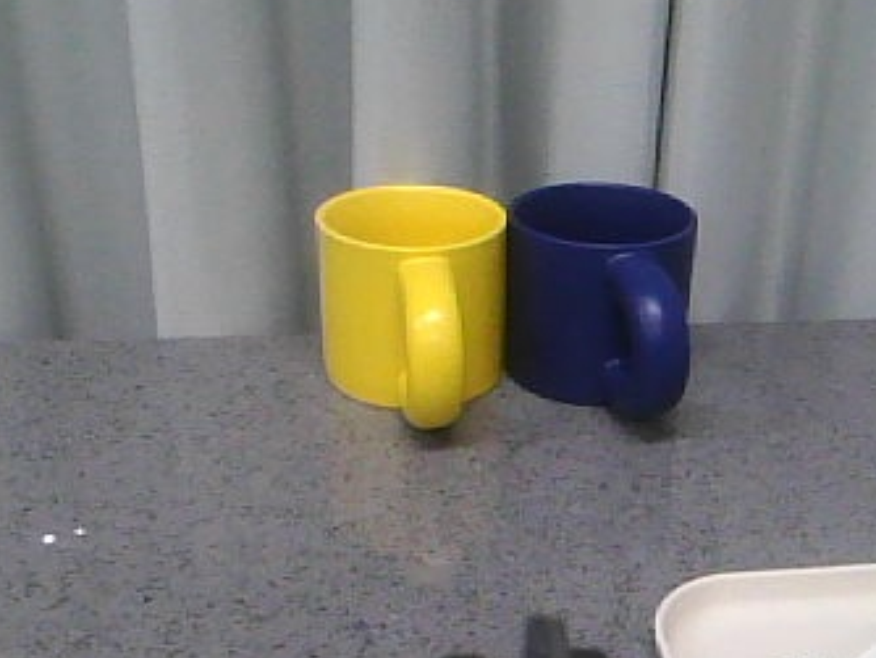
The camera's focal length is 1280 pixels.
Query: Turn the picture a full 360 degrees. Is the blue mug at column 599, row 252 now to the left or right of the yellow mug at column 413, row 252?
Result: right
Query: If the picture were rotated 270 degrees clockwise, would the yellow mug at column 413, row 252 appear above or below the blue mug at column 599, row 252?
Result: below
